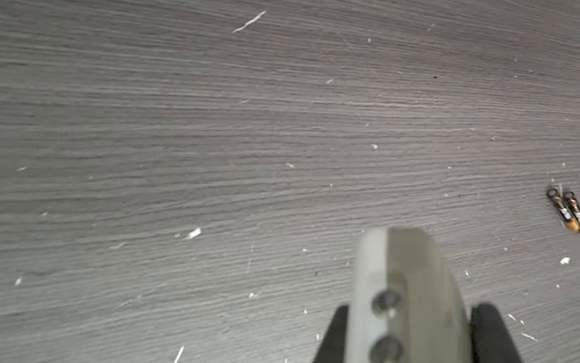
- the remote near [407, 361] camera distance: 70 mm
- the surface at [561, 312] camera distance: 390 mm
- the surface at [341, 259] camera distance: 312 mm
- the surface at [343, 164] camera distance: 309 mm
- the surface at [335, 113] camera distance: 304 mm
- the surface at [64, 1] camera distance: 251 mm
